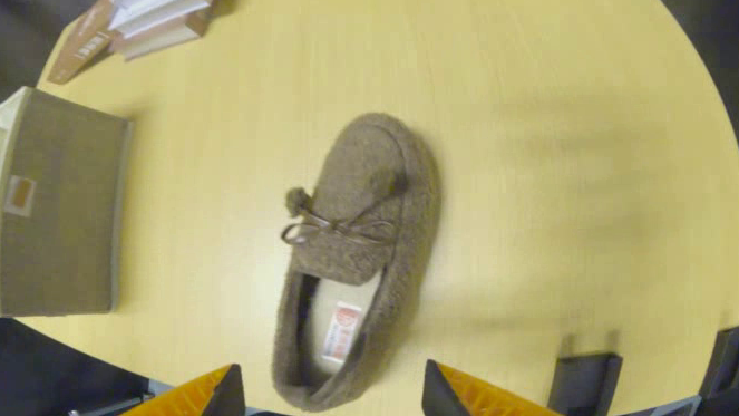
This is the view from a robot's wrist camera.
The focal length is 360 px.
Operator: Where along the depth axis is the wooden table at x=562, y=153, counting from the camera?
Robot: 280 mm.
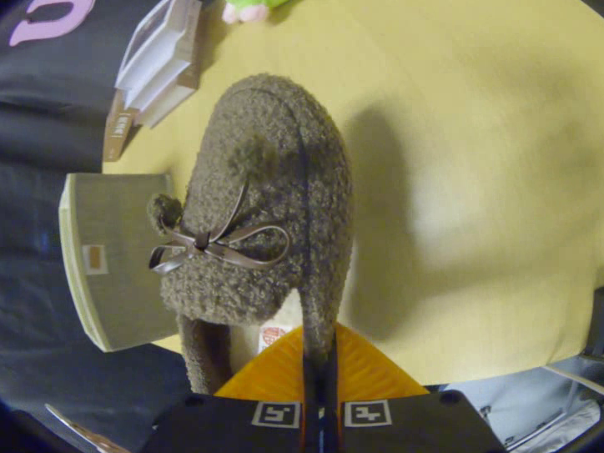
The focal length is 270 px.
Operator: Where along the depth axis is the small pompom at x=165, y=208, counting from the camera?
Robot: 120 mm.
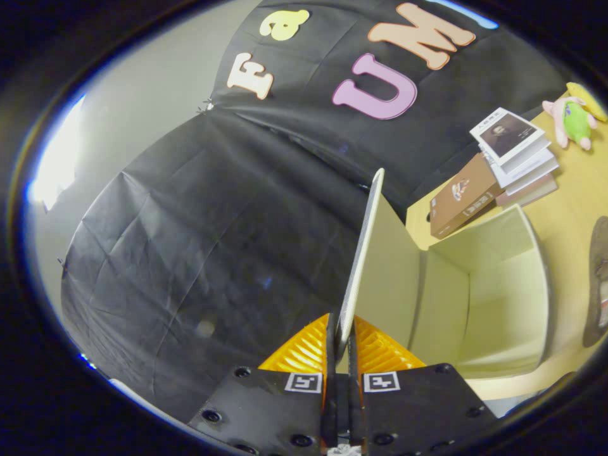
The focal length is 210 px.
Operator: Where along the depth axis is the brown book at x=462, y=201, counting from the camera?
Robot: 449 mm.
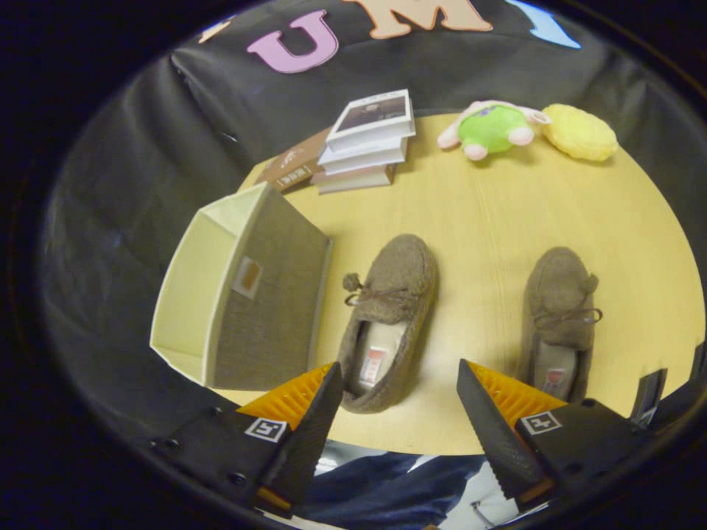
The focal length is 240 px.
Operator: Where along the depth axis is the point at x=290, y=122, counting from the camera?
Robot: 784 mm.
